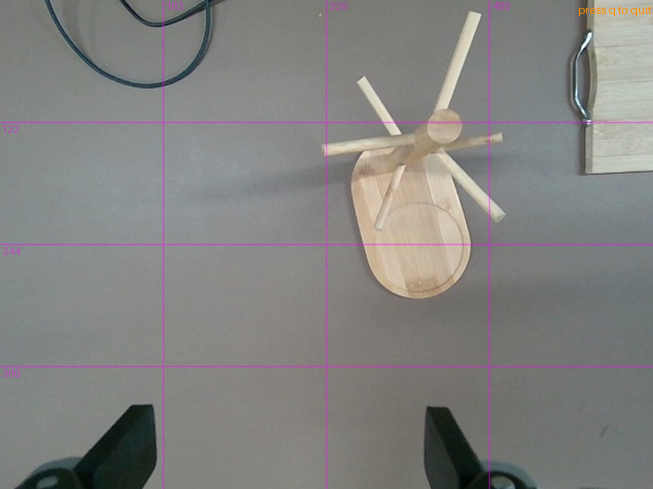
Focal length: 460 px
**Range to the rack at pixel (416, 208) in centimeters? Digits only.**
61.0

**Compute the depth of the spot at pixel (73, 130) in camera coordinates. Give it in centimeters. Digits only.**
62.0

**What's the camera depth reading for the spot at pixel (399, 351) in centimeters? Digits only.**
63.8

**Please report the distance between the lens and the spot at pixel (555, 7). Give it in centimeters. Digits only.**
59.6

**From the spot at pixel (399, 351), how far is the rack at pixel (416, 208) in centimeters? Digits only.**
20.0

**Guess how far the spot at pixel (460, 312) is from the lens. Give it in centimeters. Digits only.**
63.2

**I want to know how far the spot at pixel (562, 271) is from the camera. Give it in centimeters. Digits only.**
62.4

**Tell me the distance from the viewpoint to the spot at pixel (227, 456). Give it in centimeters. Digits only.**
65.6

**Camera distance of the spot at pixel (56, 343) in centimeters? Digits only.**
64.5

